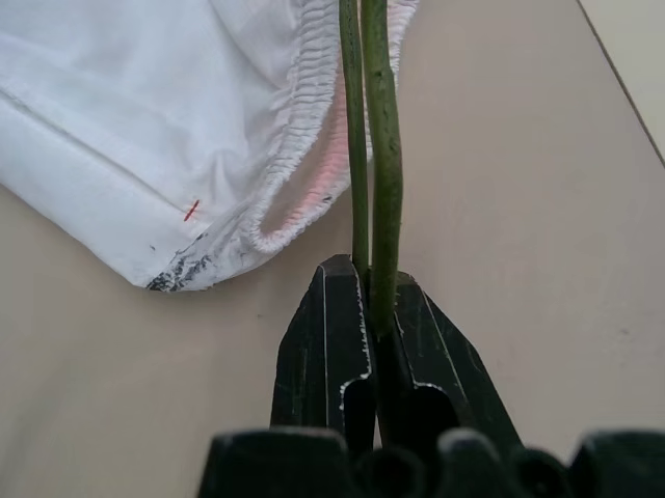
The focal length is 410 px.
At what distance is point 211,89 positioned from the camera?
0.592ft

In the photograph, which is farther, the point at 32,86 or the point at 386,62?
the point at 32,86

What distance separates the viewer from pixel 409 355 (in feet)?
0.205

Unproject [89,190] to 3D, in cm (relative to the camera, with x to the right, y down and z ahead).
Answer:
(-9.0, -2.2, 15.4)

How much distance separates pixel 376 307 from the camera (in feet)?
0.225

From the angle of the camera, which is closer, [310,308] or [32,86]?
[310,308]

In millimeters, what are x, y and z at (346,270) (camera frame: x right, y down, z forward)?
(3, 4, 77)

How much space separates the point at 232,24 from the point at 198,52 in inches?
0.76

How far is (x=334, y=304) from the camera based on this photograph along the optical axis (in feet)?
0.226

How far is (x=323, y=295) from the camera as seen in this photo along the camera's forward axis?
0.071 metres

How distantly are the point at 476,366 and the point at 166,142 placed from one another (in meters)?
0.153

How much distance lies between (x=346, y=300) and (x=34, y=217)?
0.150 meters

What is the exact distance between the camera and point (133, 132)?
0.167m

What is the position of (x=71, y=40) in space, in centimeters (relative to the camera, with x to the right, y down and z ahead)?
(-10.9, -8.8, 17.2)

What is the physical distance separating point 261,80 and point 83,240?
0.097 m

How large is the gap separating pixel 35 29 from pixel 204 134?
8.1cm

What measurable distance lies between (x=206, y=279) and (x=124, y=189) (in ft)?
0.162

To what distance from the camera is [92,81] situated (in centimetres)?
16.9

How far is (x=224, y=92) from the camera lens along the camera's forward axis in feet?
0.592

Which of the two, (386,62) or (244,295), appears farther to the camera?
(244,295)

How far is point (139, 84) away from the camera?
0.573 feet
